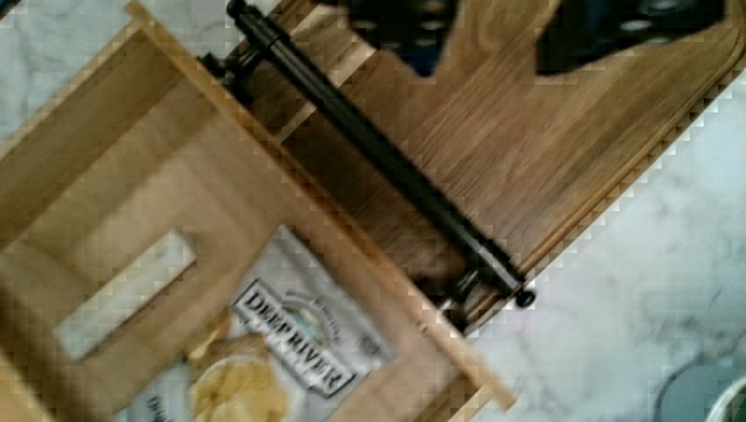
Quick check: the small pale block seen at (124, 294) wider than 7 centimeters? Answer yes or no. No
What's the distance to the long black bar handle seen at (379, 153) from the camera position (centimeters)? Maybe 37.6 centimeters.
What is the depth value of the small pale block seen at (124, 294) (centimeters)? 39.9 centimeters or so.
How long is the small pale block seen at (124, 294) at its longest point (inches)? Around 4.7 inches, longest side.
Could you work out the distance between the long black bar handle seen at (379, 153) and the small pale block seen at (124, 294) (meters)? Around 0.214 meters.
